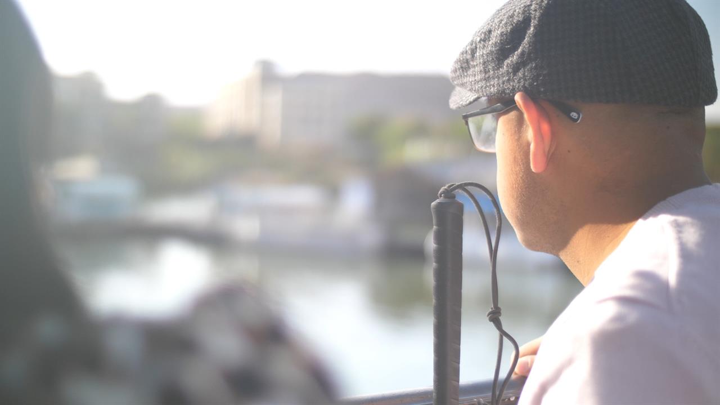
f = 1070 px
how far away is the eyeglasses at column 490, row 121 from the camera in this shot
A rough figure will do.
957mm
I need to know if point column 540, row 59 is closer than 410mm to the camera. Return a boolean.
false
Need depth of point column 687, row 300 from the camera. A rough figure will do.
926mm
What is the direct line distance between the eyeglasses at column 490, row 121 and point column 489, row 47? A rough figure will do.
66mm
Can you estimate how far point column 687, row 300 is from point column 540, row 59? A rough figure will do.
246mm
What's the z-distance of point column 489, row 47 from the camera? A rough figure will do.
948mm
